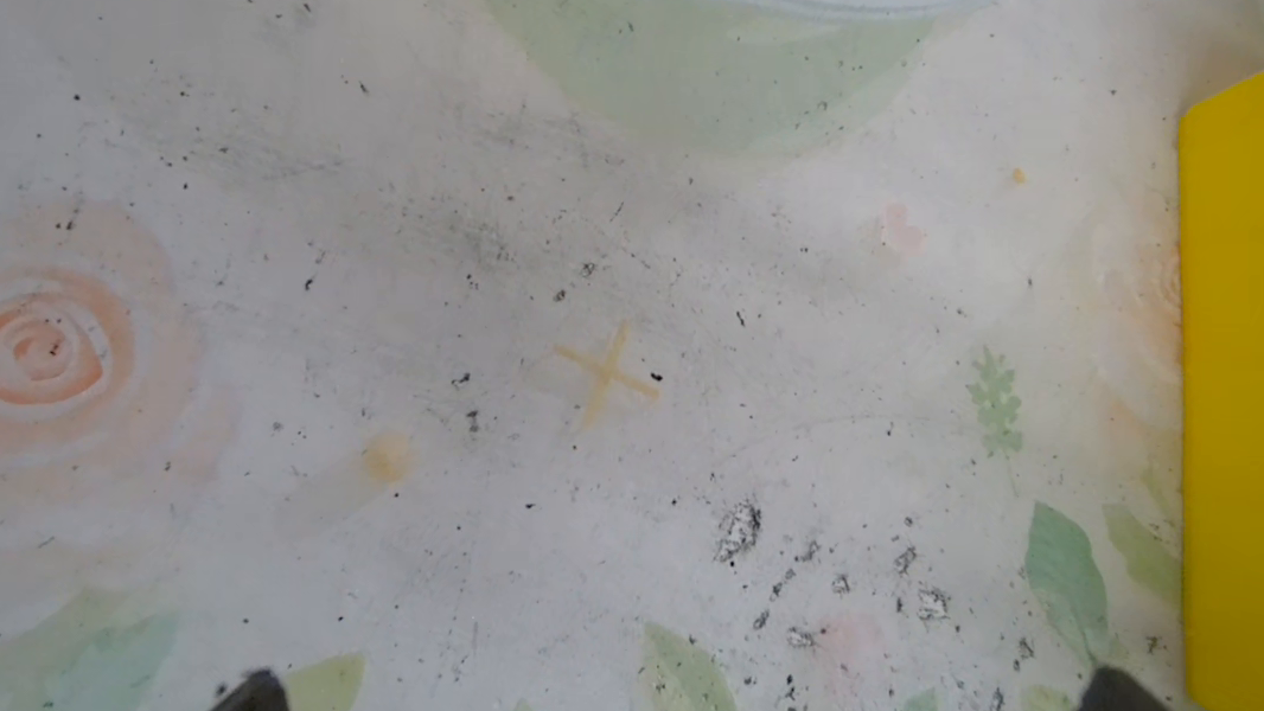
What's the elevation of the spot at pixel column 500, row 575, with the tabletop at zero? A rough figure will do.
0.00 meters

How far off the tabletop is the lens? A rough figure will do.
0.23 meters

